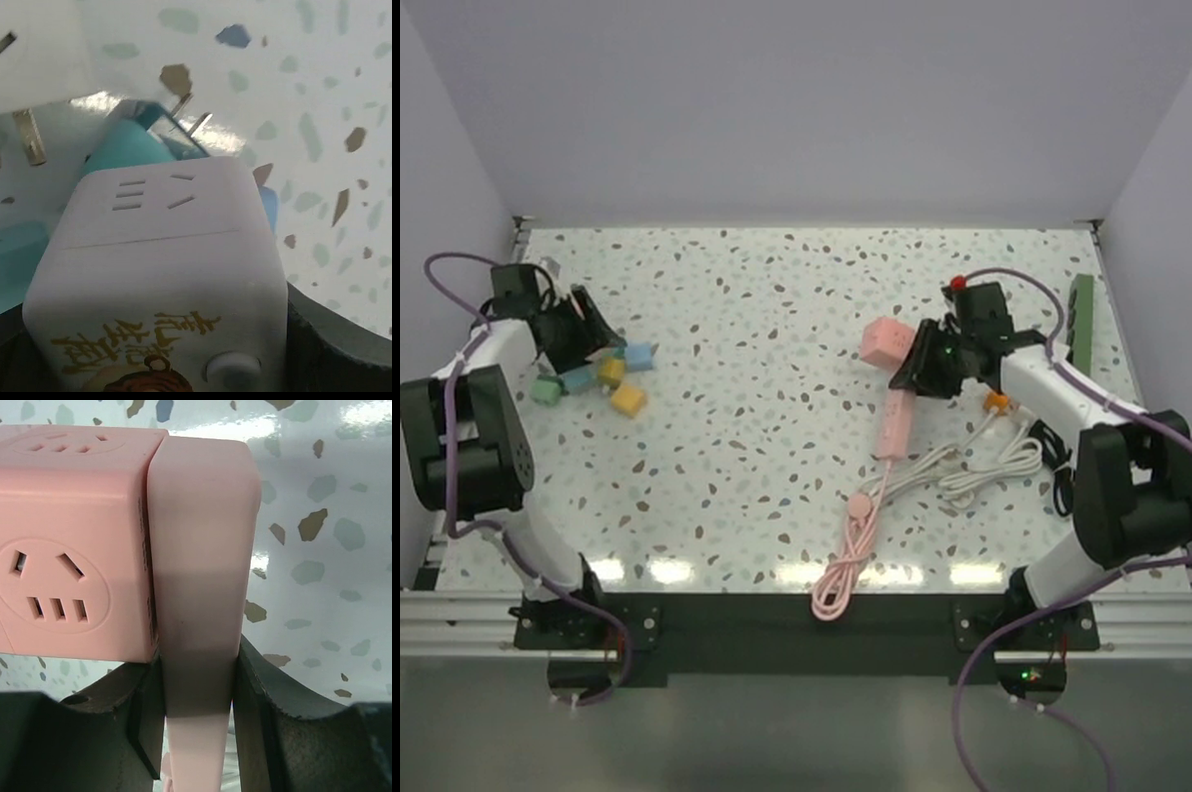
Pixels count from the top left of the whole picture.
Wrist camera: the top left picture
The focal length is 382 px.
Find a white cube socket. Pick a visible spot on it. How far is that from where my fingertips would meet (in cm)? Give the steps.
Where the fingertips would meet: at (177, 271), depth: about 14.8 cm
White cube socket: at (163, 264), depth: about 8.1 cm
Forward = object depth - fingertip depth = 8.1 - 14.8 = -6.7 cm
Right of the fingertips: about 0.1 cm
Down from the fingertips: about -1.3 cm
Total distance = sqrt(forward^2 + right^2 + down^2) = sqrt((-6.7)^2 + 0.1^2 + (-1.3)^2) = 6.8 cm
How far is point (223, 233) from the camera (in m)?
0.089
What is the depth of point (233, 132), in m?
0.205
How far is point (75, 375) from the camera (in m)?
0.087
